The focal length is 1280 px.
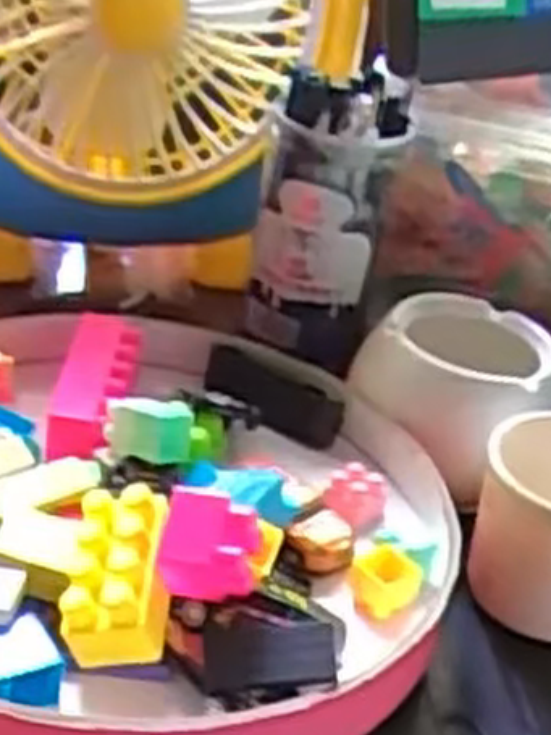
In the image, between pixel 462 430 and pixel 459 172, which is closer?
pixel 462 430

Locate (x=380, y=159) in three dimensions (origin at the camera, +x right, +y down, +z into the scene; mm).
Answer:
(47, -93, 589)

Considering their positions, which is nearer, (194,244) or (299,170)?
(299,170)

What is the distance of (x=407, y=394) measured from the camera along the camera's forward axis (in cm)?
57.6

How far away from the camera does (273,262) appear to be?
0.62m

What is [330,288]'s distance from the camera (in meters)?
0.61

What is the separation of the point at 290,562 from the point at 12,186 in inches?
11.50

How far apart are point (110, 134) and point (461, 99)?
190mm

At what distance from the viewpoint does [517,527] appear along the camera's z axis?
508mm

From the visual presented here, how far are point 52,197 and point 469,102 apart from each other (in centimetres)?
22.4

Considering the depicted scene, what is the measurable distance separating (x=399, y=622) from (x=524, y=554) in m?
0.06

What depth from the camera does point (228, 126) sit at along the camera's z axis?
2.319ft

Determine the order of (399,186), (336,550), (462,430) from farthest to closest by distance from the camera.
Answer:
1. (399,186)
2. (462,430)
3. (336,550)

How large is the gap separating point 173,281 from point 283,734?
369 millimetres

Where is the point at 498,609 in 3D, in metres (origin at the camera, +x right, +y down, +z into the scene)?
(0.093, 0.101, 0.536)

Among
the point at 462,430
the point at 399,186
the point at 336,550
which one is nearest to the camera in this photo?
the point at 336,550

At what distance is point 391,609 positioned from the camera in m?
0.49

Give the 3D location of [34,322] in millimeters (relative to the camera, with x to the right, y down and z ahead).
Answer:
(-113, -21, 602)

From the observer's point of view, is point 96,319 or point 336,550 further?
point 96,319

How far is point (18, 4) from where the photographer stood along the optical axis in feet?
2.22

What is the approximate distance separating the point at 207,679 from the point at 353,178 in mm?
257

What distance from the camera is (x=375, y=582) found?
1.588ft

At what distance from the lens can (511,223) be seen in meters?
0.68
